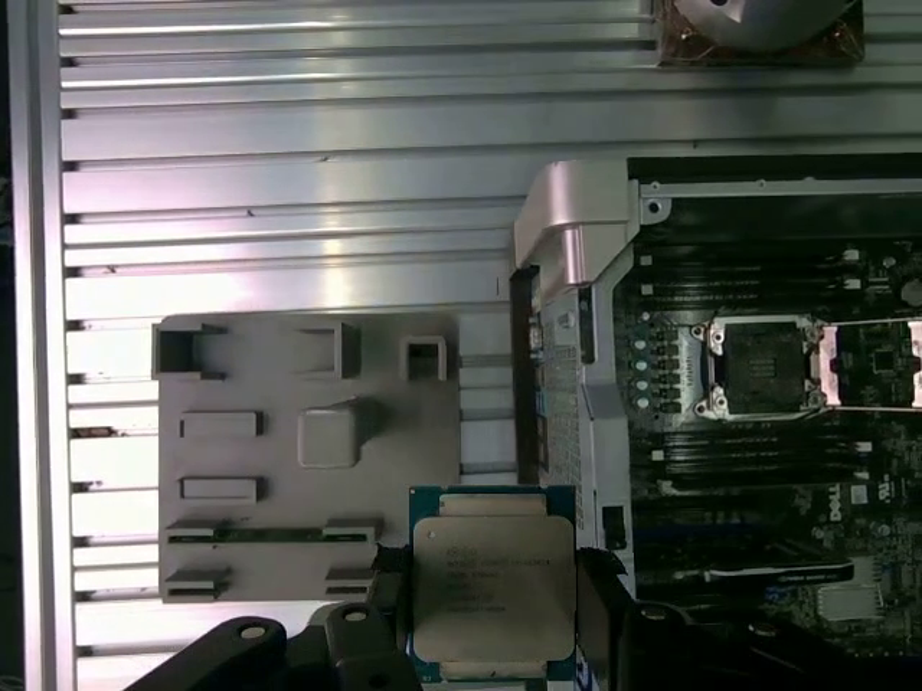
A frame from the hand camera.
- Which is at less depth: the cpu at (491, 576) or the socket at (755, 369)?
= cpu
